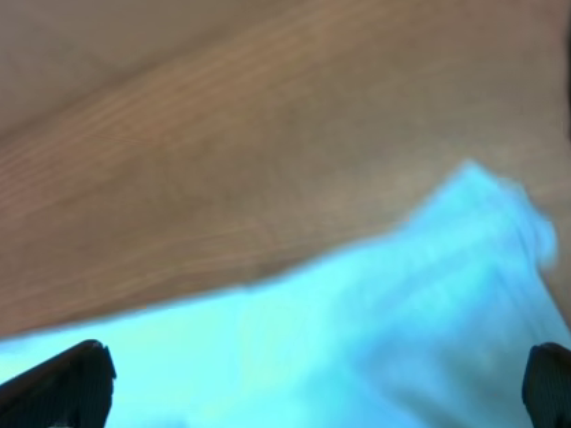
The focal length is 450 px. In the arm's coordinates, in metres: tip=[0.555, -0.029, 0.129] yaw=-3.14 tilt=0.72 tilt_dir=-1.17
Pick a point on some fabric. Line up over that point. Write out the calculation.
Fabric: at (359, 354)
Where the gripper would land: (406, 331)
Gap right in the picture ≈ -0.025 m
Gap up in the picture ≈ -0.012 m
Picture right, in the arm's axes = (cos(yaw), sin(yaw)) = (cos(-3.14), sin(-3.14)) = (-1.000, -0.002)
Picture up, in the arm's axes = (-sin(yaw), cos(yaw)) = (0.002, -1.000)
Move = gap right × picture right + gap up × picture up = -0.025 × (-1.000, -0.002) + (-0.012) × (0.002, -1.000) = (0.025, 0.012) m
Target = tip + move = (0.555, -0.029) + (0.025, 0.012) = (0.580, -0.017) m
Distance to move = √(0.025² + 0.012²) = 0.028 m
Lined up already (within 0.02 m)? 0.028 ≥ 0.02, so no
